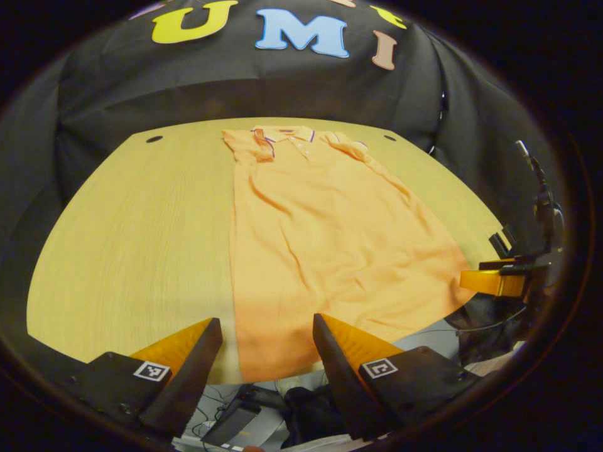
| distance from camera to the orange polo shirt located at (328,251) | 271 millimeters |
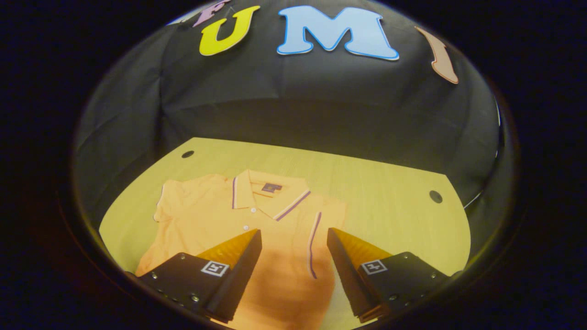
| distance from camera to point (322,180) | 348 millimeters |
